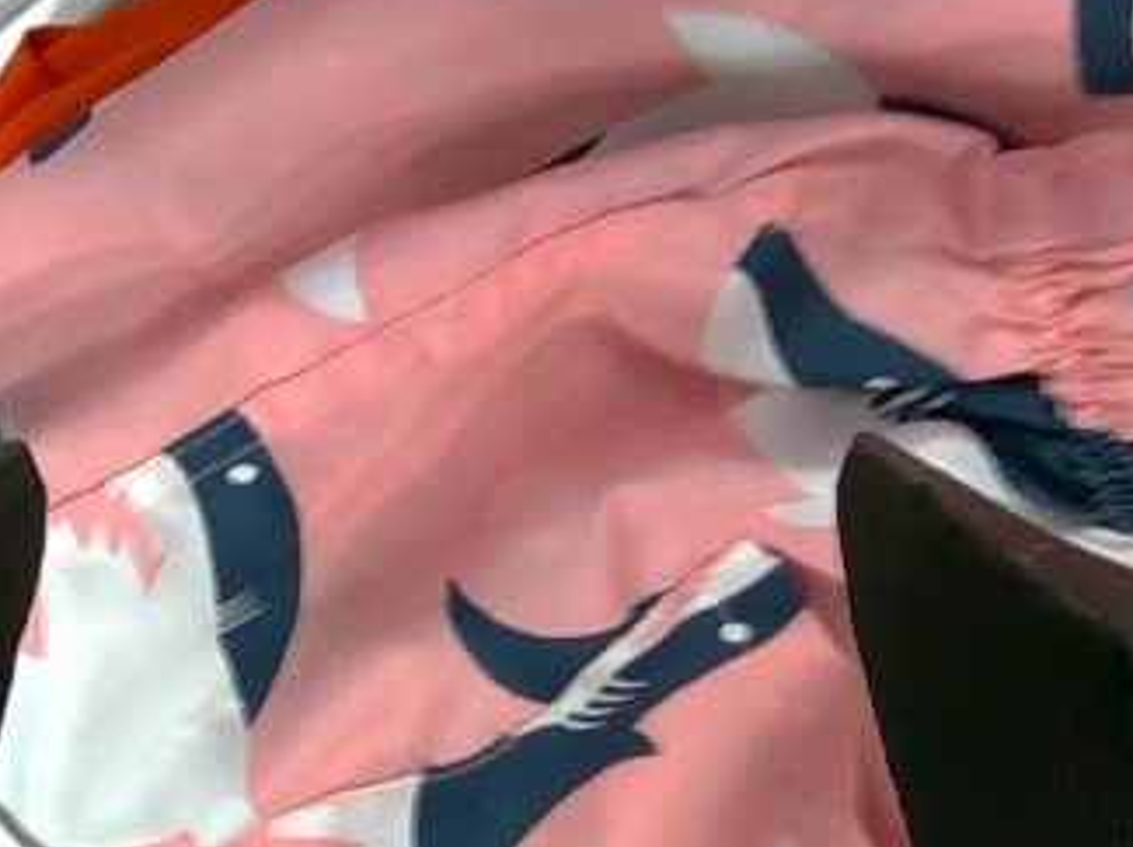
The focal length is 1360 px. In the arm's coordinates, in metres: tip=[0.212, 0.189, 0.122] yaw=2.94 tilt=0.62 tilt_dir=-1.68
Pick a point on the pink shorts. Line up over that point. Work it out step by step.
Pink shorts: at (646, 500)
Going straight down, the gripper lands at: (432, 349)
Offset right in the picture ≈ 0.030 m
Offset up in the picture ≈ -0.021 m
Picture right, in the arm's axes = (cos(yaw), sin(yaw)) = (cos(2.94), sin(2.94)) = (-0.980, 0.200)
Picture up, in the arm's axes = (-sin(yaw), cos(yaw)) = (-0.200, -0.980)
Move = offset right * picture right + offset up * picture up = 0.030 * (-0.980, 0.200) + (-0.021) * (-0.200, -0.980) = (-0.025, 0.027) m
Goal = tip + move = (0.212, 0.189) + (-0.025, 0.027) = (0.187, 0.216) m
Distance to move = sqrt((-0.025)^2 + 0.027^2) = 0.037 m
Lined up before moving (within 0.02 m)? 0.037 >= 0.02, so no
